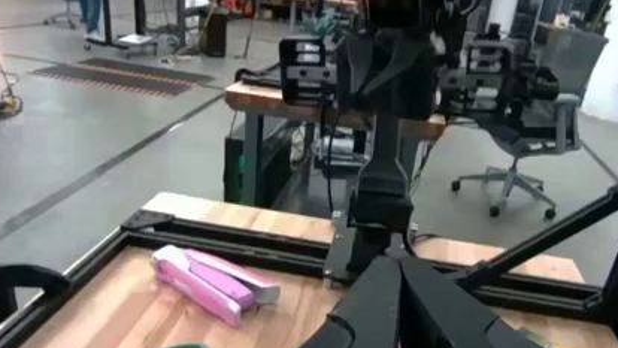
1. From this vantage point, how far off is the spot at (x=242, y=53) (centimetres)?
585.7 cm
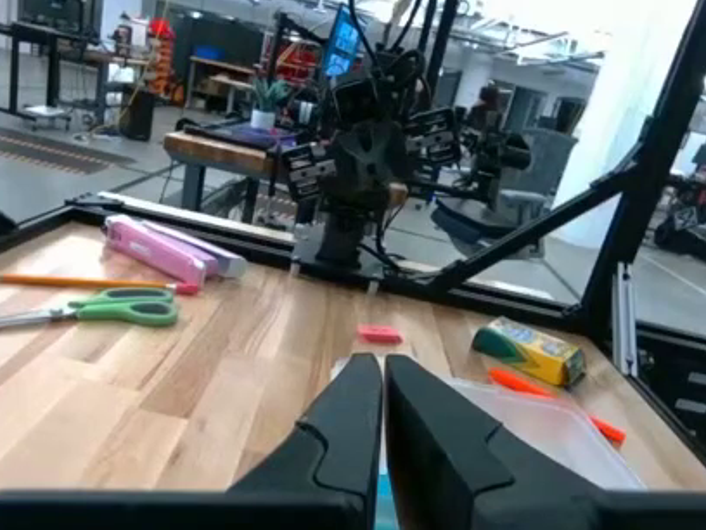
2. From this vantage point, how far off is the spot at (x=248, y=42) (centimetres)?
503.0 cm
